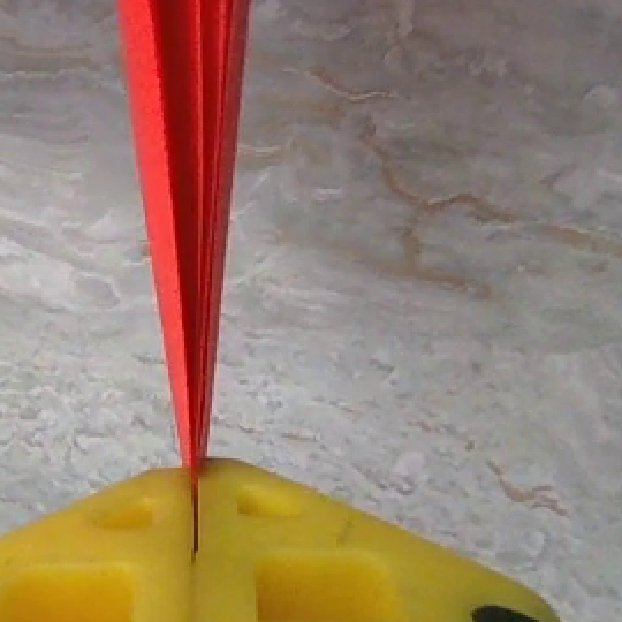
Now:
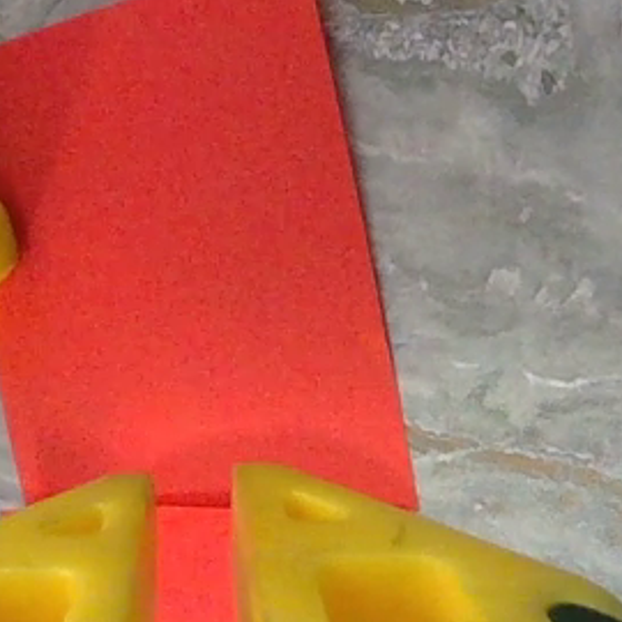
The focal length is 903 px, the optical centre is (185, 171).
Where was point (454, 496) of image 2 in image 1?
[502, 258]
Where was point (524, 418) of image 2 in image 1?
[585, 202]
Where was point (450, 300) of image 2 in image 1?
[549, 104]
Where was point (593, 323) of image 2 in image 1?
out of view
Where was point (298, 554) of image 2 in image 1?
on the gripper
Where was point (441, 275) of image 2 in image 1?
[547, 84]
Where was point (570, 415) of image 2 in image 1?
out of view
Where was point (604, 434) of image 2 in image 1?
out of view
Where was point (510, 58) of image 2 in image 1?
out of view
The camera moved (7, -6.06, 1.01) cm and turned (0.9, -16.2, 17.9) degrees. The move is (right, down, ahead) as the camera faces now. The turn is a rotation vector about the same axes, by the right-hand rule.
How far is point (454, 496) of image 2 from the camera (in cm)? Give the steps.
Same point in image 1: (502, 258)
Lens distortion: small
Without the rotation = (502, 258) rotated by (-0.9, 16.2, -17.9) degrees = (843, 125)
Disparity in x = 843 - 454 = 389 px
Pixels from centre = 843 - 185 = 658 px
Depth = (focal length * move right - pixels from centre * move ahead) / disparity = (903 * 7 - 658 * 1.01) / 389 = (6321 - 664.58) / 389 = 5656.42 / 389 = 14.5 cm
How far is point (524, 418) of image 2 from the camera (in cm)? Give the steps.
Same point in image 1: (585, 202)
Lens distortion: small
Without the rotation = (585, 202) rotated by (-0.9, 16.2, -17.9) degrees = (930, 30)
Disparity in x = 930 - 524 = 406 px
Pixels from centre = 930 - 185 = 745 px
Depth = (focal length * move right - pixels from centre * move ahead) / disparity = (903 * 7 - 745 * 1.01) / 406 = (6321 - 752.45) / 406 = 5568.55 / 406 = 13.7 cm
